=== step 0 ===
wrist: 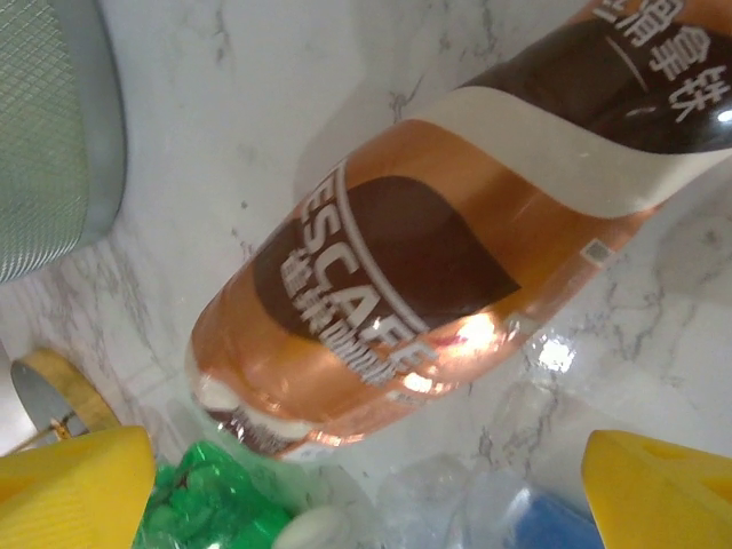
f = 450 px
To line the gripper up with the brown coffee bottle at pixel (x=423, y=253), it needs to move 9 millimetres to the right.
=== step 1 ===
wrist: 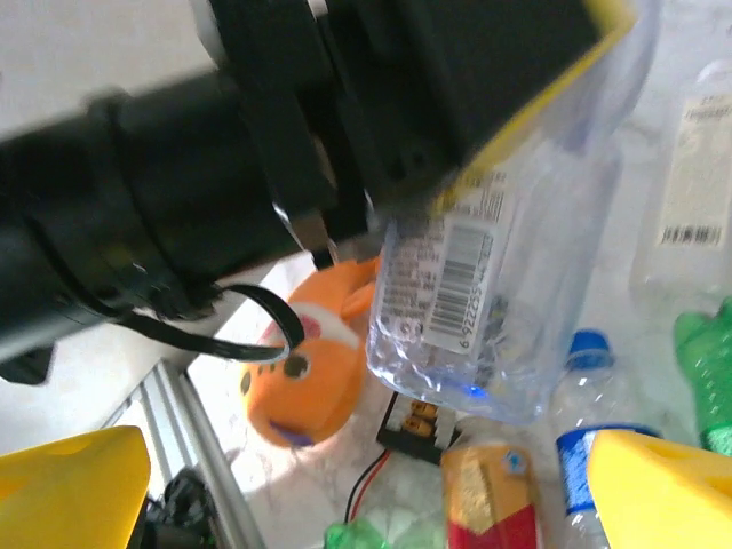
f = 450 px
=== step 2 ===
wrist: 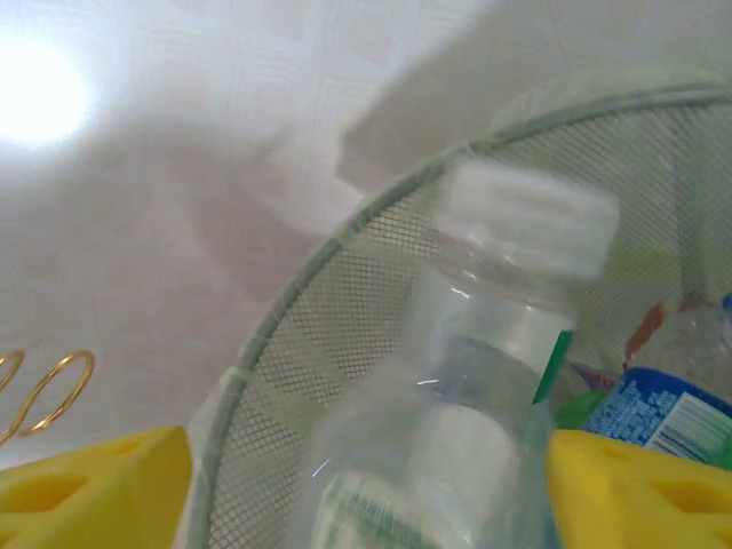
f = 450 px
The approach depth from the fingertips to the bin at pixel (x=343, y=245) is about 146 millimetres.
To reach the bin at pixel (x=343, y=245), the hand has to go left.
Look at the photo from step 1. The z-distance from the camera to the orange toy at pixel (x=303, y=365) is 356 millimetres.
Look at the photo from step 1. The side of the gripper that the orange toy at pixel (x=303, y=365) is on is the left.
